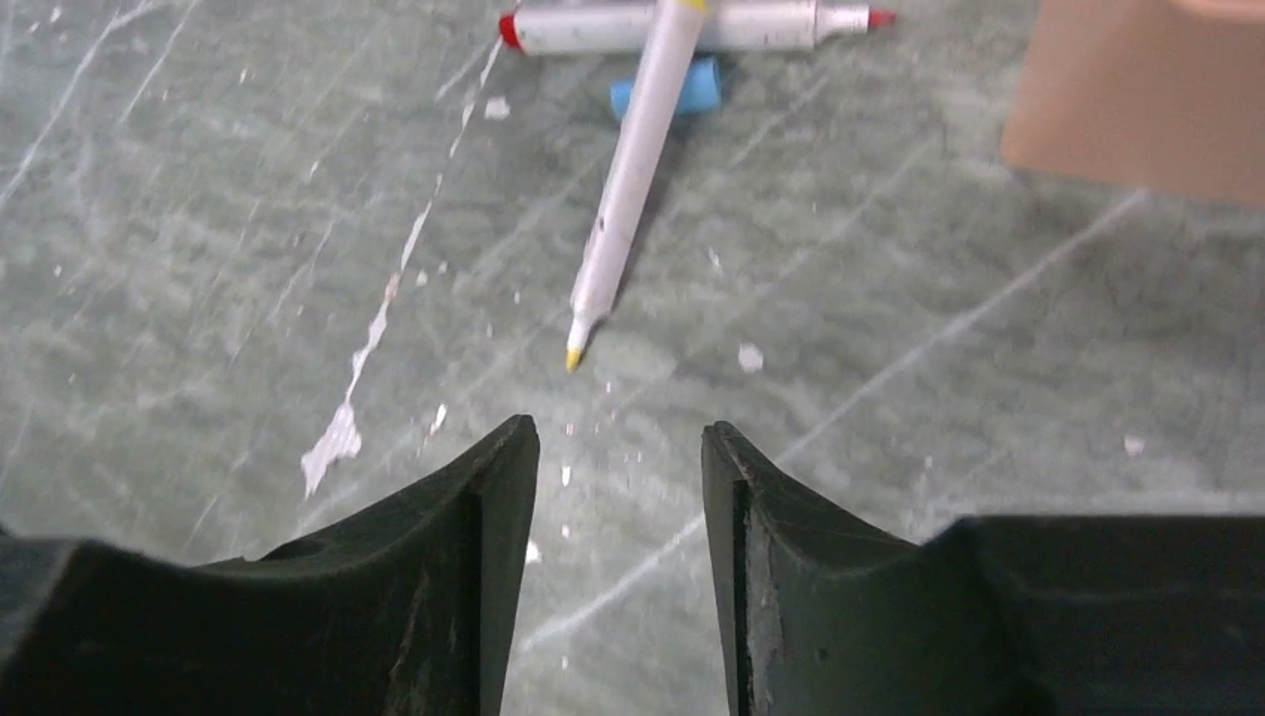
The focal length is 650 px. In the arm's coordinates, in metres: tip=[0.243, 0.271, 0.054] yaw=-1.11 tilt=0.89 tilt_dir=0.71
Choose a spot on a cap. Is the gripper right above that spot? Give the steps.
Cap: at (700, 93)
Spot straight below the gripper: (672, 415)
Error right in the picture: about 0.011 m
Error up in the picture: about 0.092 m
Picture right, in the arm's axes = (cos(yaw), sin(yaw)) = (cos(-1.11), sin(-1.11)) = (0.445, -0.896)
Picture up, in the arm's axes = (-sin(yaw), cos(yaw)) = (0.896, 0.445)
Move = error right * picture right + error up * picture up = 0.011 * (0.445, -0.896) + 0.092 * (0.896, 0.445) = (0.087, 0.031) m
Goal = tip + move = (0.243, 0.271) + (0.087, 0.031) = (0.330, 0.302) m
Distance to move = sqrt(0.087^2 + 0.031^2) = 0.092 m
Lined up (within 0.02 m)? 0.092 >= 0.02, so no
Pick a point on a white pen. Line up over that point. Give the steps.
White pen: at (643, 157)
Spot straight below the gripper: (672, 415)
Error right in the picture: about -0.004 m
Error up in the picture: about 0.073 m
Picture right, in the arm's axes = (cos(yaw), sin(yaw)) = (cos(-1.11), sin(-1.11)) = (0.445, -0.896)
Picture up, in the arm's axes = (-sin(yaw), cos(yaw)) = (0.896, 0.445)
Move = error right * picture right + error up * picture up = -0.004 * (0.445, -0.896) + 0.073 * (0.896, 0.445) = (0.064, 0.036) m
Goal = tip + move = (0.243, 0.271) + (0.064, 0.036) = (0.307, 0.307) m
Distance to move = sqrt(0.064^2 + 0.036^2) = 0.073 m
Lined up already (within 0.02 m)? 0.073 >= 0.02, so no
